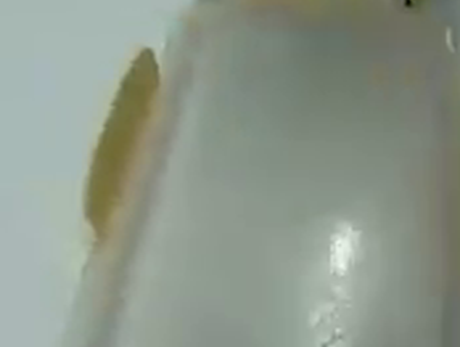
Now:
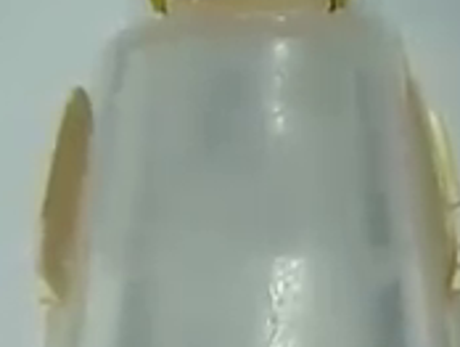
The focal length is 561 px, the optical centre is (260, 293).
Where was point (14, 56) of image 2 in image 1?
out of view
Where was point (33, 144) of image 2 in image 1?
out of view
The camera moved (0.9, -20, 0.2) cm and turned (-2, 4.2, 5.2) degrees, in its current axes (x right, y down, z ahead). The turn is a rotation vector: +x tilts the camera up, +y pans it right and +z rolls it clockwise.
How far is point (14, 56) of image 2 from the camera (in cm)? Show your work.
In image 1: out of view, so can't triangulate
Estimated depth ≈ 30.0 cm
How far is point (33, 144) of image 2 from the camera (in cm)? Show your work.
In image 1: out of view, so can't triangulate
Estimated depth ≈ 27.1 cm
